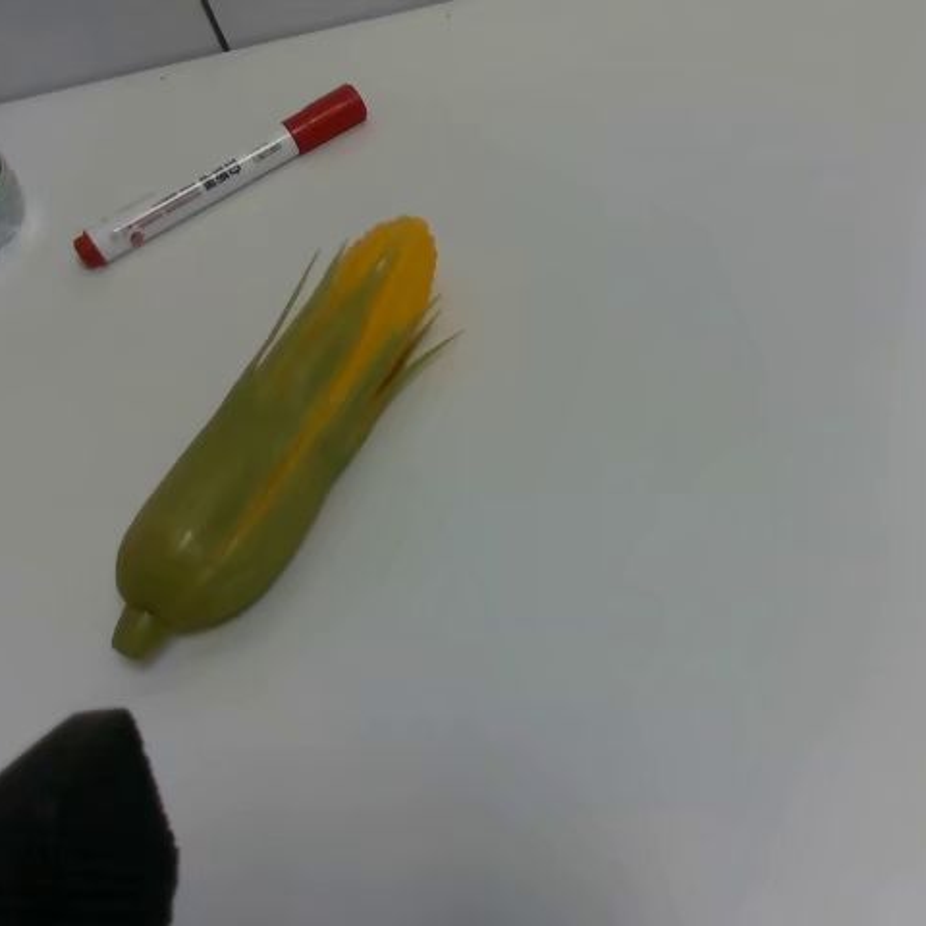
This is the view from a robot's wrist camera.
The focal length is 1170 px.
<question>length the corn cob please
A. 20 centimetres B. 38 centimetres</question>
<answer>A</answer>
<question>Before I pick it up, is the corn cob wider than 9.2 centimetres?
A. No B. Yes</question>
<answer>A</answer>
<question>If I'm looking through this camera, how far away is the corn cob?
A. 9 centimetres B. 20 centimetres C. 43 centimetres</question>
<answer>C</answer>
